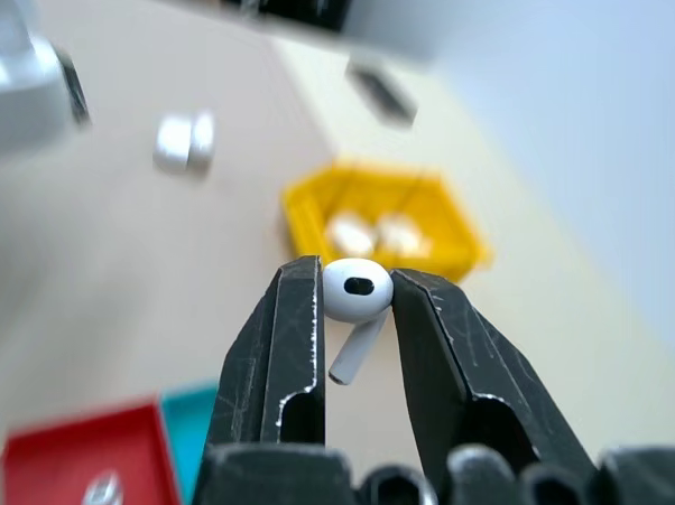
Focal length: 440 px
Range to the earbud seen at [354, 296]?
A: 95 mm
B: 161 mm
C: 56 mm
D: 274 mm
A

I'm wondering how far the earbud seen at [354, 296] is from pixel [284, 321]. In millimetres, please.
29 mm.

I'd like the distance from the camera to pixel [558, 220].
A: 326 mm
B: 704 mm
B

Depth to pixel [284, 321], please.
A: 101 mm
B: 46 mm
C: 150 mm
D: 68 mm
D

